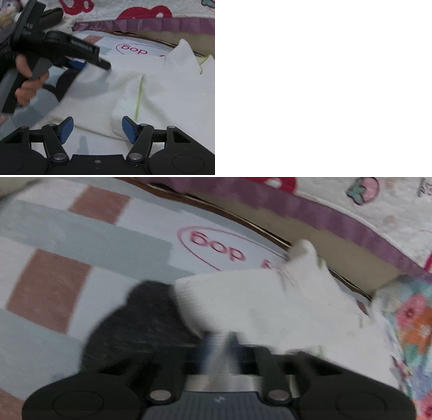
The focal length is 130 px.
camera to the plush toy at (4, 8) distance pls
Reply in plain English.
Somewhere near 53.5 cm.

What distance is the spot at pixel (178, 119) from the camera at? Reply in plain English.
The depth is 18.1 cm.

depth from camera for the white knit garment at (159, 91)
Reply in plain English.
The depth is 22.5 cm.

